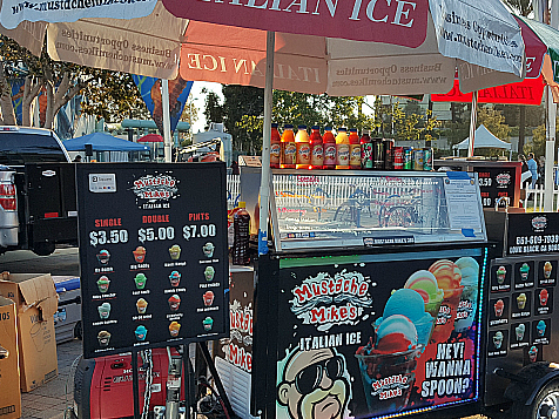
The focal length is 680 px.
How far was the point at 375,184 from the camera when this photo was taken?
4.02 metres

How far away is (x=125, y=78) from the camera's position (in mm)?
14824

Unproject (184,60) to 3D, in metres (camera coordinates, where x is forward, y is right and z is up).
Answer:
(5.57, -0.77, 1.21)

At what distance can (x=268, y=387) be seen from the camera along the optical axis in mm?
3531

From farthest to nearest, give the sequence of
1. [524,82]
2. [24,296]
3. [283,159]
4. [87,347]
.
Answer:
1. [524,82]
2. [24,296]
3. [283,159]
4. [87,347]

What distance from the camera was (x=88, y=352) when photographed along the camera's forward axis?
3.18m

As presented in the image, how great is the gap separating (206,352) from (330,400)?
28.8 inches

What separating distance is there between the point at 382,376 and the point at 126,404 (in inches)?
55.3

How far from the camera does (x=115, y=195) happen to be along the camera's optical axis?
3.25 metres

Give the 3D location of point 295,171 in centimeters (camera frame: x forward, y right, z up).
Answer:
(377, 9, 21)

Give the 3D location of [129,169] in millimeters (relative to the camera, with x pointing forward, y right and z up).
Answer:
(3255, -706, 189)

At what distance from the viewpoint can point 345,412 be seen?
3.76 m

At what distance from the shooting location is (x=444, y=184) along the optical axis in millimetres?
4153

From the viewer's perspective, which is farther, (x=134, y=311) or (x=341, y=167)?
(x=341, y=167)

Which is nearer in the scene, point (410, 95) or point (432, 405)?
point (432, 405)

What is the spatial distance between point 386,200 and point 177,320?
1.46m

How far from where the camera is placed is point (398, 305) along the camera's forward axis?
384 cm

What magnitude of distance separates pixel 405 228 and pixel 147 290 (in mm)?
1613

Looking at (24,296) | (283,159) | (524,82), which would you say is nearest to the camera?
(283,159)

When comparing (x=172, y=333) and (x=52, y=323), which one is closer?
(x=172, y=333)

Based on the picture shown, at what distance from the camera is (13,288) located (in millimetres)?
5168

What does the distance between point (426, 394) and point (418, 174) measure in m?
1.32

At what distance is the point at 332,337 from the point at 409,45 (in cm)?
161
